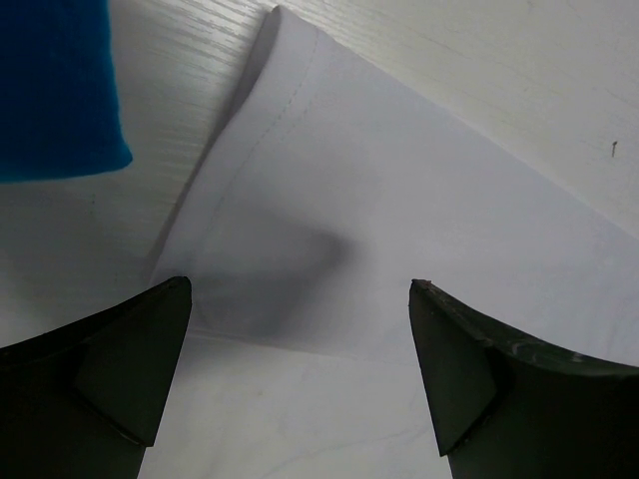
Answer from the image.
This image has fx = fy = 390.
> How far into the scene is point <598, 118>, counting from the camera (millimetres)? A rough figure will do. Spell it out.
two hundred six millimetres
> Is the white t-shirt at pixel <399, 200> further back in the scene than the blue t-shirt at pixel <50, 90>? Answer yes or no.
yes
> In this photo, does point <591, 227> lie less than 400 millimetres from the point the shot was taken from? Answer yes or no.
yes
> Is point <537, 427> or is point <219, 166> the farther one from the camera?
point <219, 166>
> How far does point <219, 166> sit from the blue t-shirt at pixel <50, 90> (millimetres)? A rough figure will do. Spell it out.
eighty-one millimetres
> Ranking point <256, 155> and point <42, 441> by distance from the camera, which comes out farther?
point <256, 155>
> What is the distance between point <42, 441> and the white t-shirt at pixel <399, 200>, measured point to point (millimetres)? A rough figure will do. Spell it out.
one hundred fifty-three millimetres
> Estimate the distance from the camera to point <267, 25>. Answer in millimetres. A rough figure will do. Spell it out.
one hundred thirty millimetres
